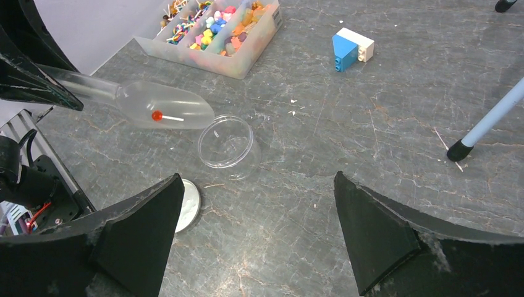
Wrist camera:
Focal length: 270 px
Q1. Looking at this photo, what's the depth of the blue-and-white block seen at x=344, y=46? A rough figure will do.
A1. The camera sees the blue-and-white block seen at x=344, y=46 at a depth of 17 inches.

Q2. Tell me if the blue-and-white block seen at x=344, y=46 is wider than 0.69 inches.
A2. Yes.

